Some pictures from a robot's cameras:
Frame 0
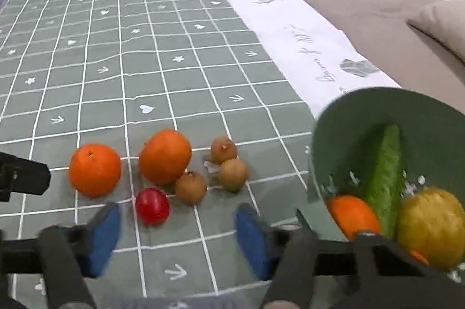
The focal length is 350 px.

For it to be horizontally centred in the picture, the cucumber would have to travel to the left.
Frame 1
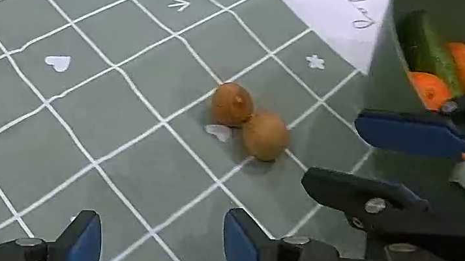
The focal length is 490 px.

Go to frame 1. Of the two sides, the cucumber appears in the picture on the right.
